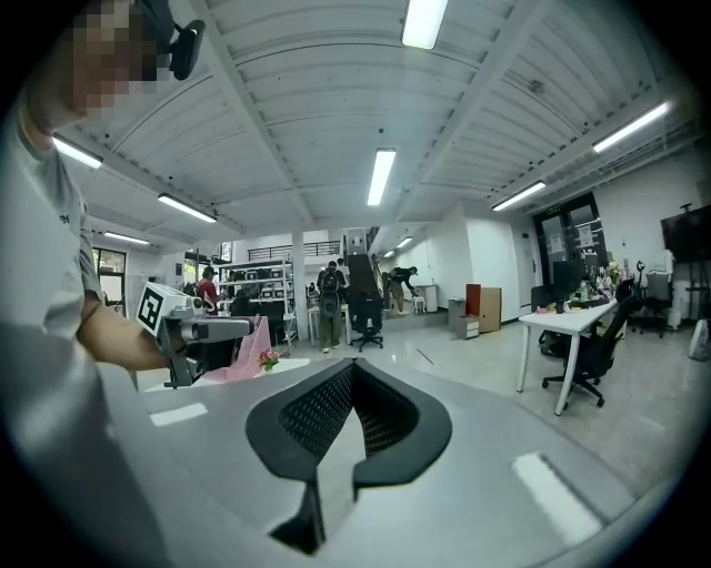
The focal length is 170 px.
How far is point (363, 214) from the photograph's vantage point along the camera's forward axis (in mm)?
3893

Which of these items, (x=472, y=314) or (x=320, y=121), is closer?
(x=320, y=121)

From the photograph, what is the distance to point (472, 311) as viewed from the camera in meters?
2.970

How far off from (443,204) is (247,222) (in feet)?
15.287

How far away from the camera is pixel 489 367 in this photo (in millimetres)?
1650

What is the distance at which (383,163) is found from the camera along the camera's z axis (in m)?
1.601

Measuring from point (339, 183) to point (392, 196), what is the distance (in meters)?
1.145

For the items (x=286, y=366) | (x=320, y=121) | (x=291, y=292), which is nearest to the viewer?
(x=286, y=366)

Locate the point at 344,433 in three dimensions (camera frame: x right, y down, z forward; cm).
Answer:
(-9.4, 133.1, 112.2)

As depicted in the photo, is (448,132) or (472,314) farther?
(472,314)

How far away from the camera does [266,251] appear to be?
519.8 centimetres

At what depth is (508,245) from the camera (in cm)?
305.9

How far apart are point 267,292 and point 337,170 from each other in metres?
2.826

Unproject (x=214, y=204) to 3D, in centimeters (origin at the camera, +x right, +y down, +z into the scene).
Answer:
(-265.7, -135.8, 248.4)

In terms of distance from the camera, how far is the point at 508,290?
300.6 cm

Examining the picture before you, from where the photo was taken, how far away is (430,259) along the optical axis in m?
4.652

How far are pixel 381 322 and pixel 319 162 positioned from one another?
107.54 inches
